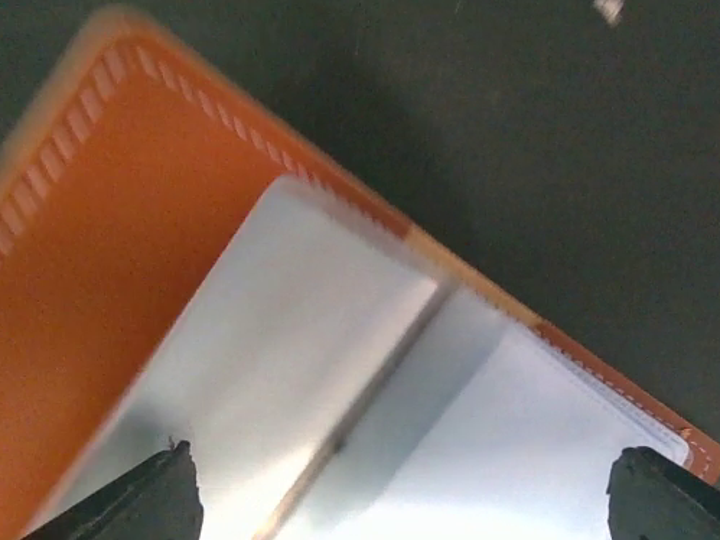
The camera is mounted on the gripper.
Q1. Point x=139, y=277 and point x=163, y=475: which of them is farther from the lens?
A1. Point x=139, y=277, by depth.

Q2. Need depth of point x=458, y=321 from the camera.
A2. About 0.120 metres.

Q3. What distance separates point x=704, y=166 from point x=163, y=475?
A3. Just about 0.127 metres.

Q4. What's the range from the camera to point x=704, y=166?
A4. Roughly 0.124 metres.

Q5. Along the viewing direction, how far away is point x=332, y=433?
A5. The camera is 0.121 metres from point x=332, y=433.

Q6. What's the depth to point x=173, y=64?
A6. The depth is 0.119 metres.

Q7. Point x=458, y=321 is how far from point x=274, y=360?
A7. It comes to 0.039 metres.

